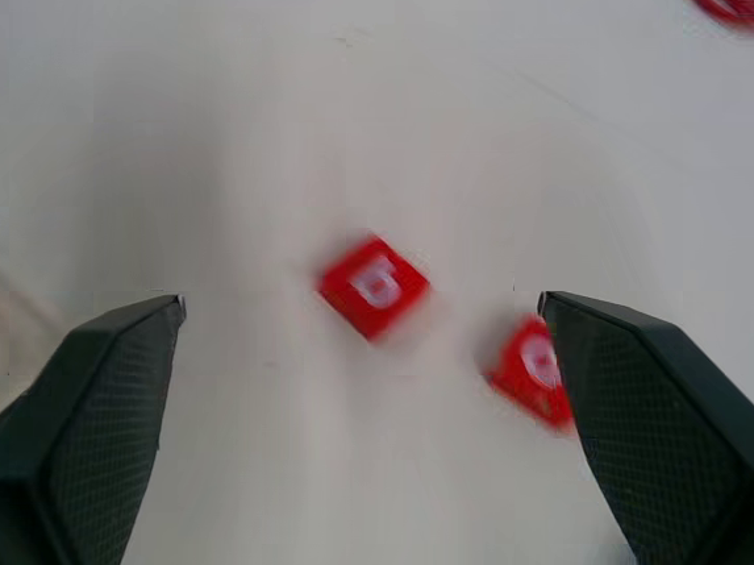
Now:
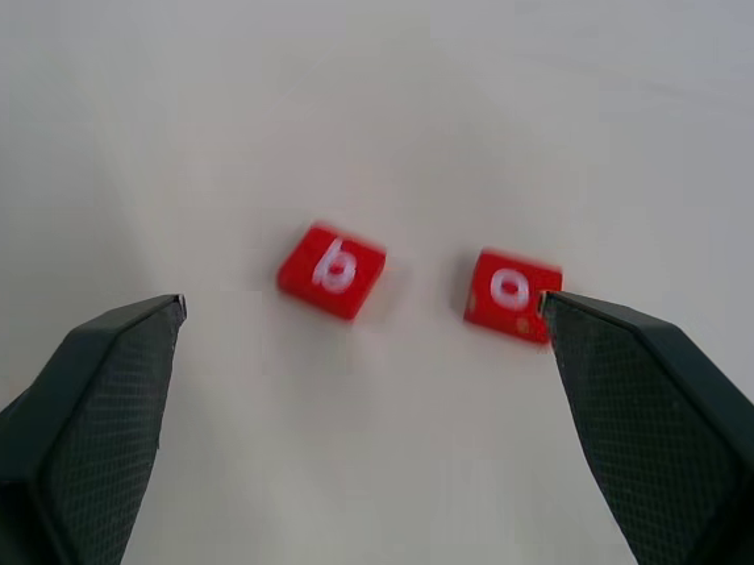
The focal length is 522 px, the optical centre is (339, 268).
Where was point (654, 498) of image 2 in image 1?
on the gripper
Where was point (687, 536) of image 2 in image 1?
on the gripper
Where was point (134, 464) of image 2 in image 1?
on the gripper
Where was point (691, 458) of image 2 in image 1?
on the gripper
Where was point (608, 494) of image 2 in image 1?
on the gripper
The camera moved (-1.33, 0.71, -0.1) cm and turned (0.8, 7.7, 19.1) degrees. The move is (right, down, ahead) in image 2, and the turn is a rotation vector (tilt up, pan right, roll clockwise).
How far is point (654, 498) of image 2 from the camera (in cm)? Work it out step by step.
In image 1: it moves with the camera, so can't triangulate
Estimated depth ~ 6.8 cm
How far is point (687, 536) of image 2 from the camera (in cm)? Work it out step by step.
In image 1: it moves with the camera, so can't triangulate
Estimated depth ~ 6.2 cm
